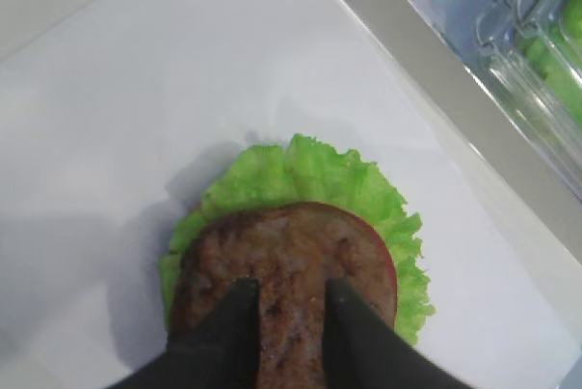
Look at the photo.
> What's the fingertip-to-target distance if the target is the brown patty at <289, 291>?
Looks like 4.0 cm.
